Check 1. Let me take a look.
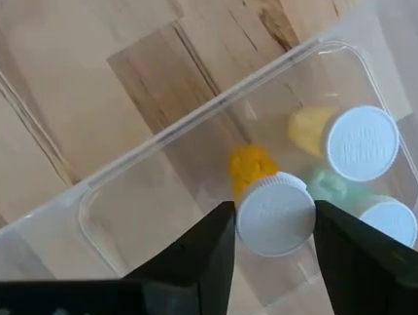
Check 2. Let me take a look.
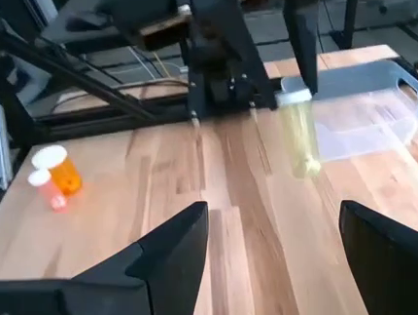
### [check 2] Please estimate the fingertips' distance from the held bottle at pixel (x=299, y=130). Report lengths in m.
About 0.12 metres.

